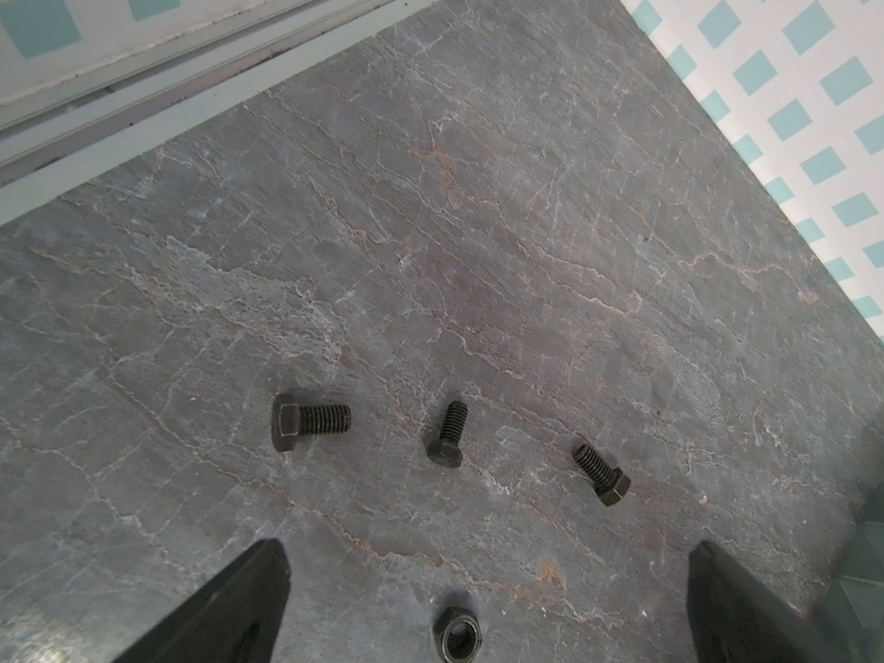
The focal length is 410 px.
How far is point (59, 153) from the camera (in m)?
0.197
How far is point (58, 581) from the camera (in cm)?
15.4
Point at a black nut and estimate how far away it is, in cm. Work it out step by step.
Pixel: (456, 627)
Edges: (435, 641), (480, 632)
Size in the image = sqrt((480 - 435)^2 + (641 - 632)^2) = 46 px
Physical size: about 2.3 cm
Distance from the camera = focal length * physical size / size in the image = 410 * 2.3 / 46 = 20.5 cm
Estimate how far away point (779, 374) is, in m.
0.377
